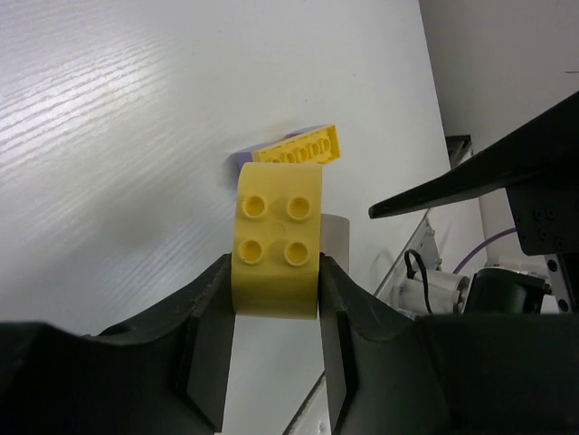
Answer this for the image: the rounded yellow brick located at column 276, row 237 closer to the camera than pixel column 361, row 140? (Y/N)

Y

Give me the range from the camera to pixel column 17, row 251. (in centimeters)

Somewhere near 19 centimeters.

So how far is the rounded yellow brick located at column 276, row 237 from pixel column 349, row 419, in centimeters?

Estimated: 7 centimeters.

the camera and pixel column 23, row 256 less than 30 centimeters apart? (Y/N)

Y

